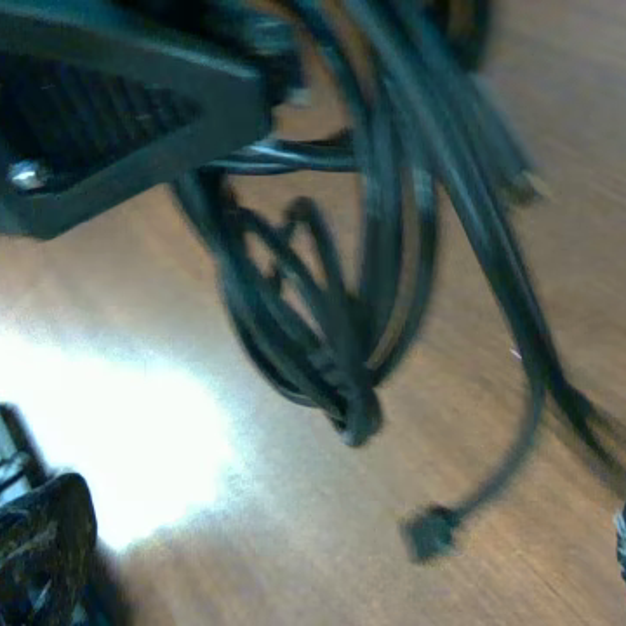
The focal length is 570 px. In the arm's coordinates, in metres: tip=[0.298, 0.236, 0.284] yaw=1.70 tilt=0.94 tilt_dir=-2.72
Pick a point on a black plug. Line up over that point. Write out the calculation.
Black plug: at (426, 531)
Where the gripper would land: (538, 568)
Error right in the picture ≈ -0.069 m
Error up in the picture ≈ 0.023 m
Picture right, in the arm's axes = (cos(yaw), sin(yaw)) = (cos(1.70), sin(1.70)) = (-0.129, 0.992)
Picture up, in the arm's axes = (-sin(yaw), cos(yaw)) = (-0.992, -0.129)
Move = error right × picture right + error up × picture up = -0.069 × (-0.129, 0.992) + 0.023 × (-0.992, -0.129) = (-0.014, -0.071) m
Goal = tip + move = (0.298, 0.236) + (-0.014, -0.071) = (0.284, 0.165) m
Distance to move = √((-0.014)² + (-0.071)²) = 0.072 m
Lined up already (within 0.02 m)? 0.072 ≥ 0.02, so no
